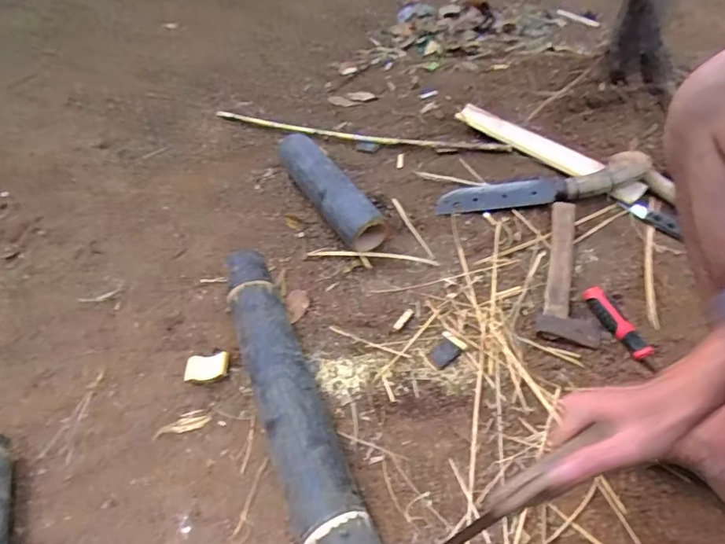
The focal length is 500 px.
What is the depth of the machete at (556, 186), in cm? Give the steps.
Opposite edges: (437, 212), (652, 164)
Actual span: about 40.7 cm
Span in pixels = sqrt((652 - 437)^2 + (212 - 164)^2) = 220 px
Distance from the camera = focal length * actual span / span in pixels = 500 * 40.7 / 220 = 92.5 cm
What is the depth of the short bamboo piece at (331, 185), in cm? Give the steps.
Opposite edges: (283, 137), (379, 246)
Actual span: about 28.1 cm
Span in pixels = sqrt((379 - 283)^2 + (246 - 137)^2) = 145 px
Distance from the camera = focal length * actual span / span in pixels = 500 * 28.1 / 145 = 96.9 cm
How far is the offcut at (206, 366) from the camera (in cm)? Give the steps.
Opposite edges: (184, 371), (228, 364)
Actual span: about 6.7 cm
Span in pixels = sqrt((228 - 184)^2 + (371 - 364)^2) = 45 px
Distance from the camera = focal length * actual span / span in pixels = 500 * 6.7 / 45 = 74.4 cm
